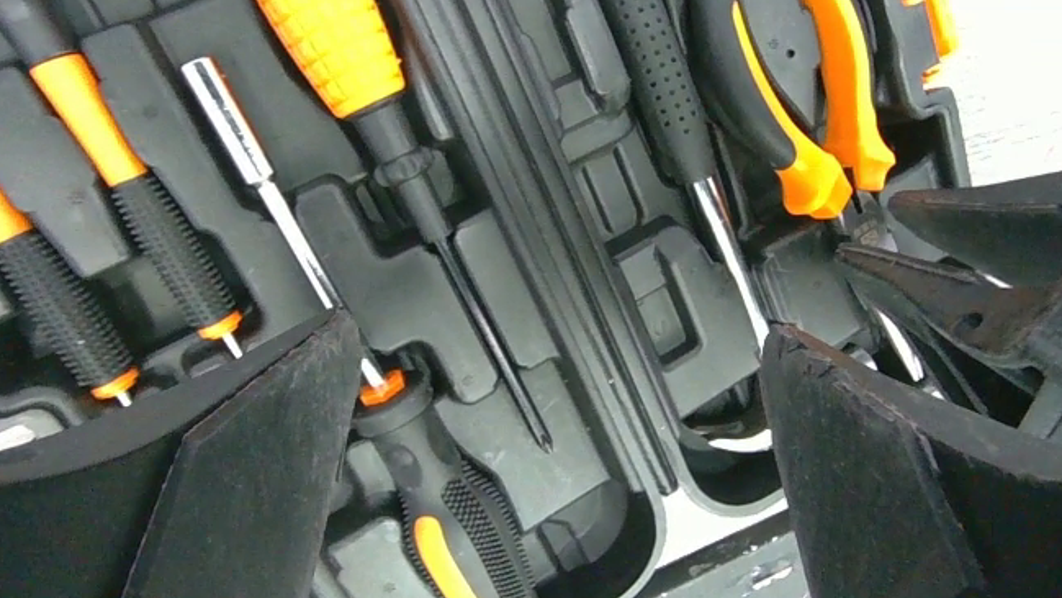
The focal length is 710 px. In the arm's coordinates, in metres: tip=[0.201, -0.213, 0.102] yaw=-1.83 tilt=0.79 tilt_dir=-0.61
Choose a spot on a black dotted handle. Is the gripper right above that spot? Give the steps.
Black dotted handle: at (54, 299)
Where the gripper would land: (486, 282)
Error right in the image: about -0.110 m
Error up in the image: about 0.002 m
Image right, in the arm's axes = (cos(yaw), sin(yaw)) = (cos(-1.83), sin(-1.83)) = (-0.256, -0.967)
Image up, in the arm's axes = (-sin(yaw), cos(yaw)) = (0.967, -0.256)
Move = error right * image right + error up * image up = -0.110 * (-0.256, -0.967) + 0.002 * (0.967, -0.256) = (0.030, 0.106) m
New position = tip + move = (0.201, -0.213) + (0.030, 0.106) = (0.231, -0.107) m
Distance to move = sqrt(0.030^2 + 0.106^2) = 0.110 m
Lined up (within 0.02 m)? 0.110 >= 0.02, so no
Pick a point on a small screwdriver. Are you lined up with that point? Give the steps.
Small screwdriver: at (20, 10)
Where the gripper would land: (486, 282)
Error right in the image: about -0.111 m
Error up in the image: about 0.071 m
Image right, in the arm's axes = (cos(yaw), sin(yaw)) = (cos(-1.83), sin(-1.83)) = (-0.256, -0.967)
Image up, in the arm's axes = (-sin(yaw), cos(yaw)) = (0.967, -0.256)
Move = error right * image right + error up * image up = -0.111 * (-0.256, -0.967) + 0.071 * (0.967, -0.256) = (0.097, 0.089) m
New position = tip + move = (0.201, -0.213) + (0.097, 0.089) = (0.298, -0.124) m
Distance to move = sqrt(0.097^2 + 0.089^2) = 0.132 m
Lined up (within 0.02 m)? 0.132 >= 0.02, so no
